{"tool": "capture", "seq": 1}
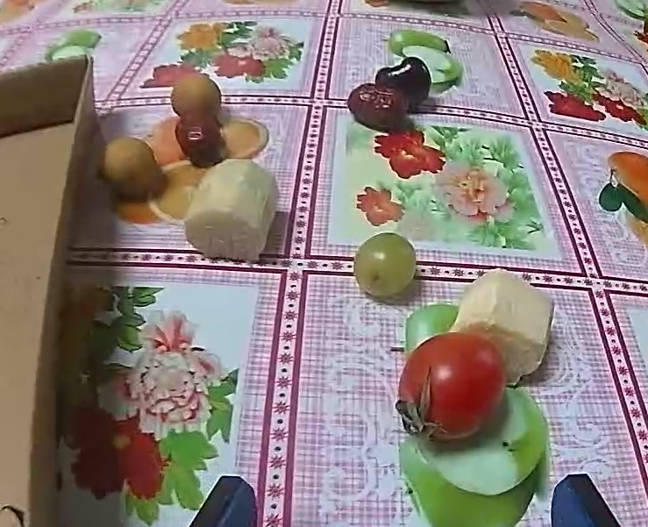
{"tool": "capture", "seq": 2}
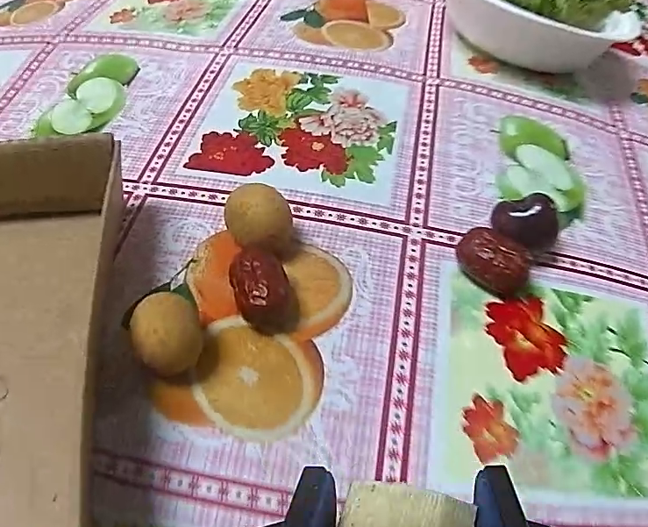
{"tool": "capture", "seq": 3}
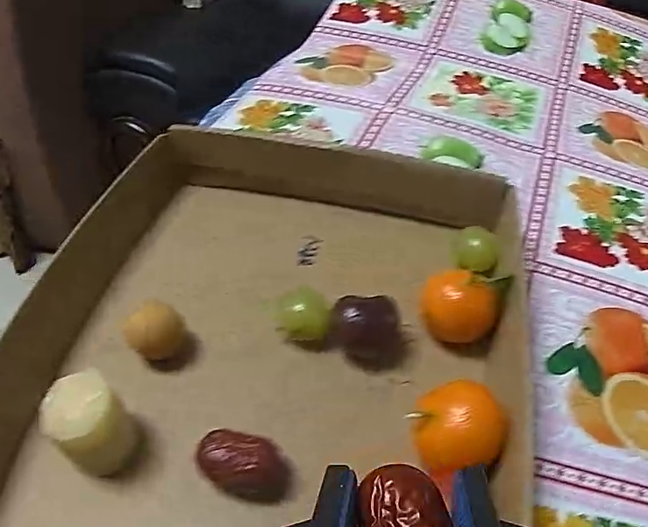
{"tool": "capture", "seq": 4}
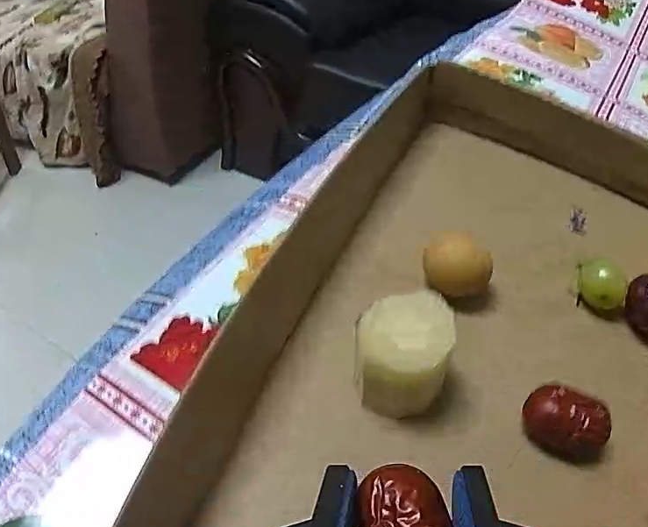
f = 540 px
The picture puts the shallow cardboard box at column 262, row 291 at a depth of 17 centimetres.
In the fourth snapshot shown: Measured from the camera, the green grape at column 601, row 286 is 20 centimetres away.
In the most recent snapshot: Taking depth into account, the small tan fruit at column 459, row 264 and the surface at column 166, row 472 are 13 centimetres apart.
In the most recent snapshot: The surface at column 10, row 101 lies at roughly 152 centimetres from the camera.
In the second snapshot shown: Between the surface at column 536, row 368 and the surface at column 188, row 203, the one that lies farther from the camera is the surface at column 188, row 203.
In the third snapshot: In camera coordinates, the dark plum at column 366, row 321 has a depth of 22 centimetres.
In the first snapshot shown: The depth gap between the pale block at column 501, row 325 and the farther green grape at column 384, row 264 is 3 centimetres.
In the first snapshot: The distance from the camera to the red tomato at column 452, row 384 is 14 centimetres.
